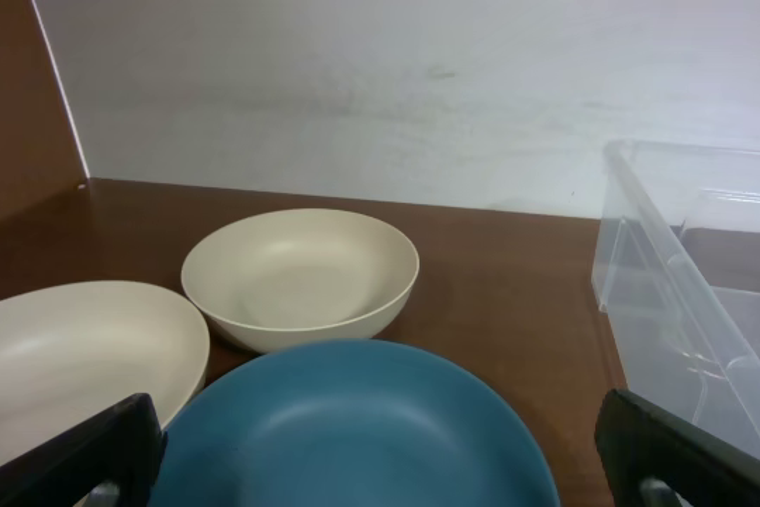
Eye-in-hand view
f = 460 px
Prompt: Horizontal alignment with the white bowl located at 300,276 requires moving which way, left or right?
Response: Left

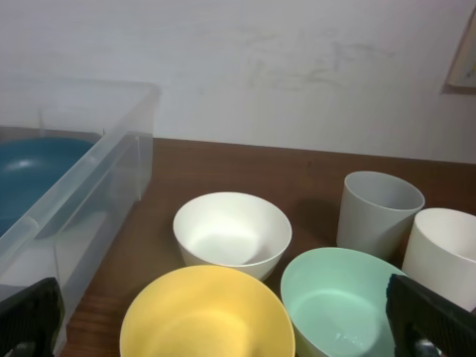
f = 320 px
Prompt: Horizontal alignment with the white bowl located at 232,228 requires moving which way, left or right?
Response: Right

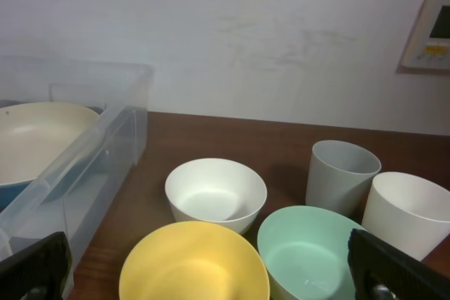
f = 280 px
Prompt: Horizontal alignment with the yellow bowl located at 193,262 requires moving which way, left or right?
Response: Left

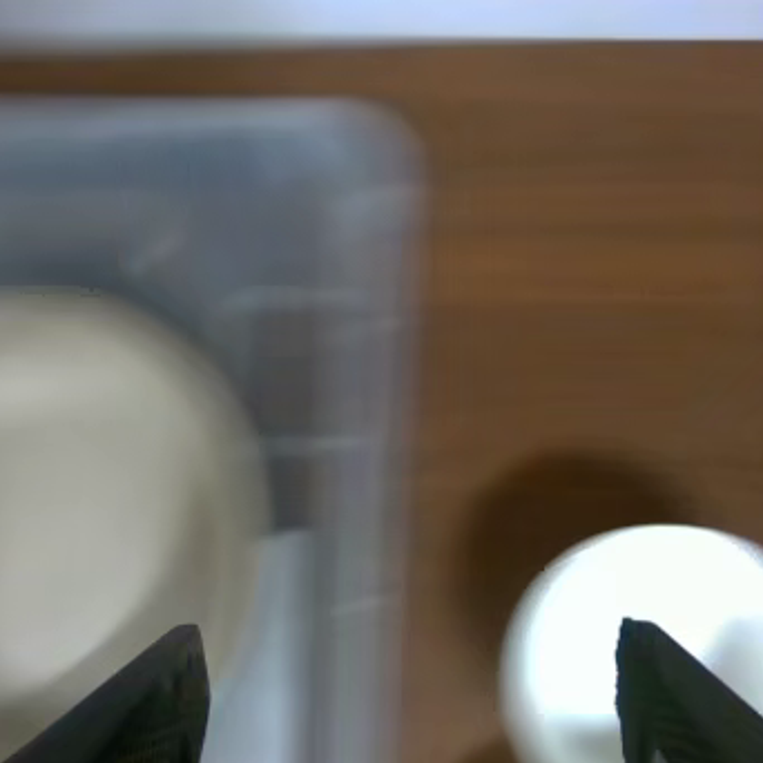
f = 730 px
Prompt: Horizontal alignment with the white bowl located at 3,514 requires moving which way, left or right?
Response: Left

